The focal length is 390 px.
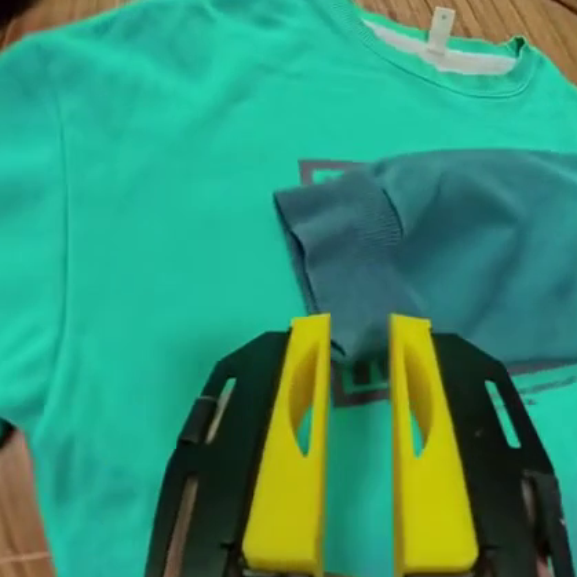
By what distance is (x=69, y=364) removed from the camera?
0.566 feet

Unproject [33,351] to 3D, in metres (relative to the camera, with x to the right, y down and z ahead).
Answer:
(-0.125, 0.027, 0.168)

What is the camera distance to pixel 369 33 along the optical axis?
0.27m

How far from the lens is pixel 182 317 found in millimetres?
194

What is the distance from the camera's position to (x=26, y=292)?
17.7 cm

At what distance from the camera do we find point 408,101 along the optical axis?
0.859ft

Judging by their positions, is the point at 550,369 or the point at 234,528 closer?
the point at 234,528

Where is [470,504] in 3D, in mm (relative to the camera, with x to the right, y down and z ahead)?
(34, 42, 62)

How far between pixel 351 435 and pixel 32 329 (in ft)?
0.57

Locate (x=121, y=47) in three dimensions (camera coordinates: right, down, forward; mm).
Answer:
(-112, -155, 217)

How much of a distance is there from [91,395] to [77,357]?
0.02m

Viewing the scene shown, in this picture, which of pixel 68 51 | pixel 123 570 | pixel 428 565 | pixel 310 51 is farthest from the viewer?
pixel 310 51

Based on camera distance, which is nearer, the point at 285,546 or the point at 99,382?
the point at 285,546

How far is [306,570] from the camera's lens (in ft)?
0.19

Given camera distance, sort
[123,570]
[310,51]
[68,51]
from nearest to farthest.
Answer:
[123,570], [68,51], [310,51]

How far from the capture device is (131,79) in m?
0.21

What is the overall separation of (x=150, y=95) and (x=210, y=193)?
0.08 meters

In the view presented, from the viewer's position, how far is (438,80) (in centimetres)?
27.3

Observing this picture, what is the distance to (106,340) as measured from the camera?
0.597 feet

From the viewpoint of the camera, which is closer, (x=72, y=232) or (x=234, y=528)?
(x=234, y=528)

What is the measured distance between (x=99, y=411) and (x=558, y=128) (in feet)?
1.40

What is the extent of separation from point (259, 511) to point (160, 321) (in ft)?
0.46

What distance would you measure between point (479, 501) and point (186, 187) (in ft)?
0.66
